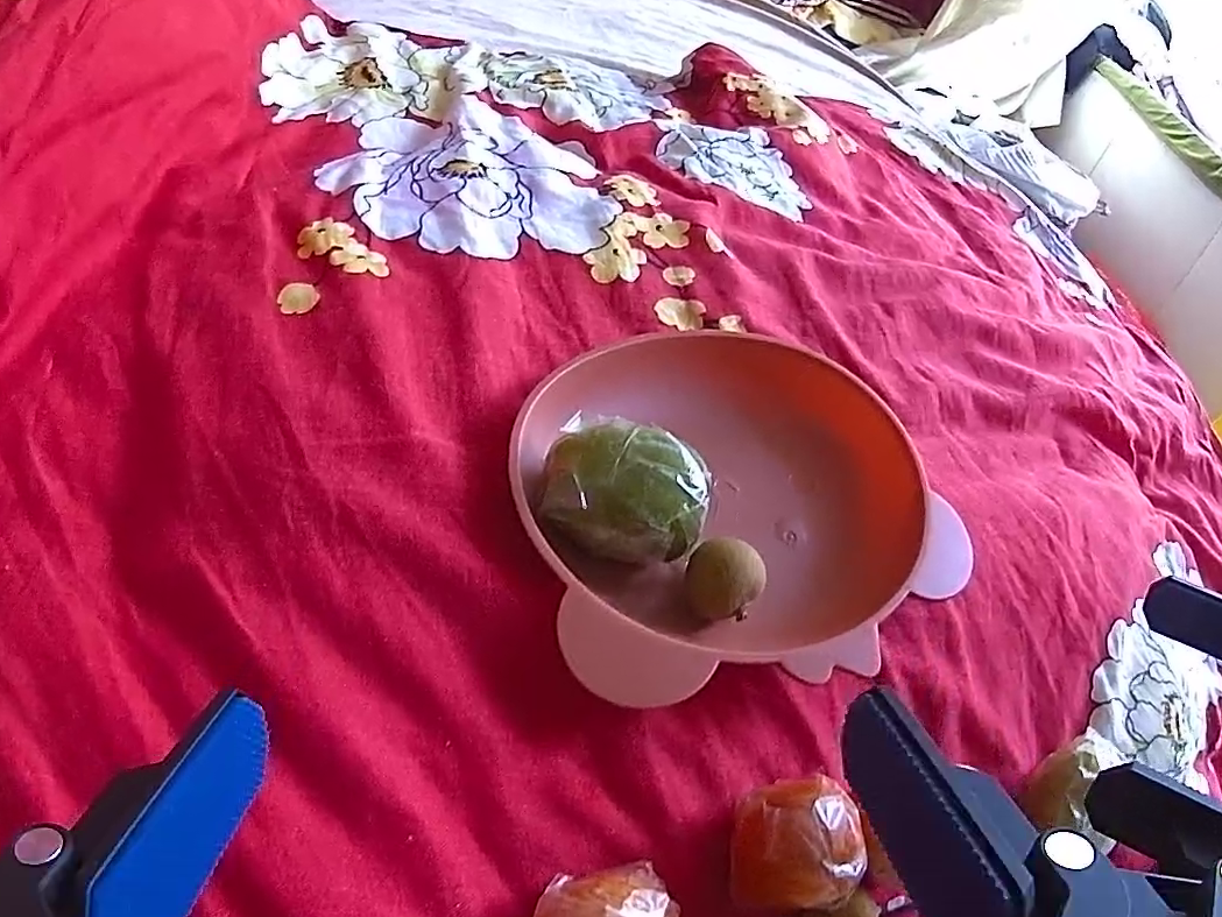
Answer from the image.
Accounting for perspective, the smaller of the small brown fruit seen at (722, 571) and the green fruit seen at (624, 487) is the small brown fruit.
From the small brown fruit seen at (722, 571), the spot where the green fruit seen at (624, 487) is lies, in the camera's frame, 0.031 metres to the left, 0.026 metres up and 0.004 metres back.
